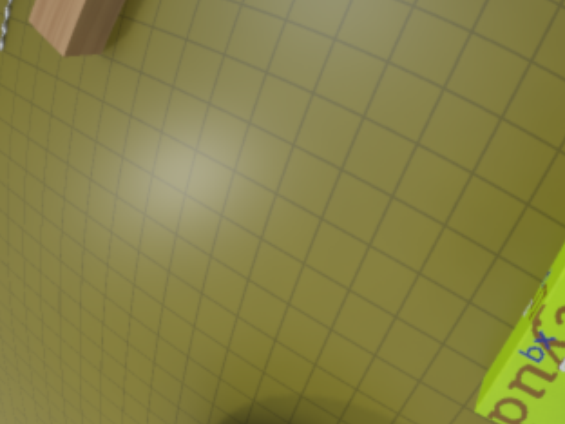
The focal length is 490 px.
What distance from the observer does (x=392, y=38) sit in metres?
0.140

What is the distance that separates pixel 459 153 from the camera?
0.139 meters

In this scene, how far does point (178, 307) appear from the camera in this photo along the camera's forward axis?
0.215m

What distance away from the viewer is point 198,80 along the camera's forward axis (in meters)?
0.179

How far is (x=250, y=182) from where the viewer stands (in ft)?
0.584

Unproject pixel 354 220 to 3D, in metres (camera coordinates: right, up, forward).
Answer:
(0.023, -0.003, 0.161)

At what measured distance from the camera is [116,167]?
21.1 cm

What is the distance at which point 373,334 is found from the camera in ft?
0.553

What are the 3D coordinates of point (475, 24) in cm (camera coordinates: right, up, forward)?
(5.2, 5.5, 12.7)

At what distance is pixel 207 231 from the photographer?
194 mm

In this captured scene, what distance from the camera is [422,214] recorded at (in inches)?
5.86
